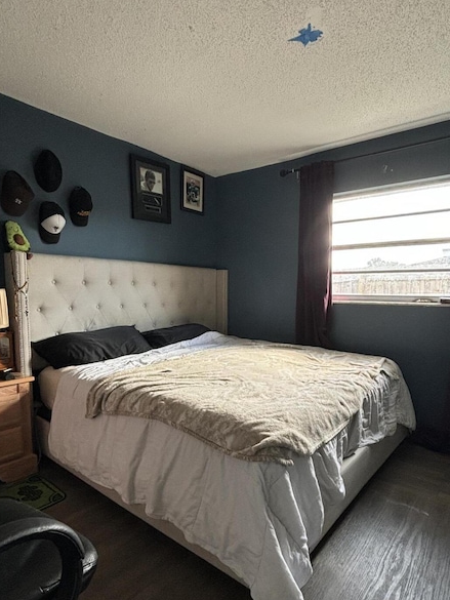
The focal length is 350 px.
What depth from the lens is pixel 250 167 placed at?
3.81 metres

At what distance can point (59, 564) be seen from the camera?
2.88ft

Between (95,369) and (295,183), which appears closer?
(95,369)

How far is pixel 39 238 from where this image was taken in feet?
8.70

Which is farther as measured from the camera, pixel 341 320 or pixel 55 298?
pixel 341 320

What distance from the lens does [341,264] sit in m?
3.23

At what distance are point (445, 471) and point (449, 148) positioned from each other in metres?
2.35

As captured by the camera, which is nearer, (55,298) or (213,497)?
(213,497)

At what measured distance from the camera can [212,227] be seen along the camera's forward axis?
4108 mm

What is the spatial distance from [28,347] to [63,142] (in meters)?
1.60

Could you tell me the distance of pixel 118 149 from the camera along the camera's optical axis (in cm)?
316

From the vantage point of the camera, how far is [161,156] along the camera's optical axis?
11.6 feet

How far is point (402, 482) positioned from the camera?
2.07 metres

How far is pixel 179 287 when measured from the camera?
362 centimetres

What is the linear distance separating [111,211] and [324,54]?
2.00 meters

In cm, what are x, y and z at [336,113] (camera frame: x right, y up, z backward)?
(82, 134, -261)

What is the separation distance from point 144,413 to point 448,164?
9.17 feet

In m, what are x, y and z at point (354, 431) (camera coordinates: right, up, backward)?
(0.68, -0.69, -1.73)

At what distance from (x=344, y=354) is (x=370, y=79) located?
1863 mm

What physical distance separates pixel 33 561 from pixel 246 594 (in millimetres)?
869

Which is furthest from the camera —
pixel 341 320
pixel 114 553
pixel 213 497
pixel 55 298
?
pixel 341 320

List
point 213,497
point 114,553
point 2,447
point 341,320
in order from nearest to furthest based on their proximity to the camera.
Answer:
point 213,497 → point 114,553 → point 2,447 → point 341,320

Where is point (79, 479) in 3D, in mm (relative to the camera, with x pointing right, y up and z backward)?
(-925, -1154, -2153)
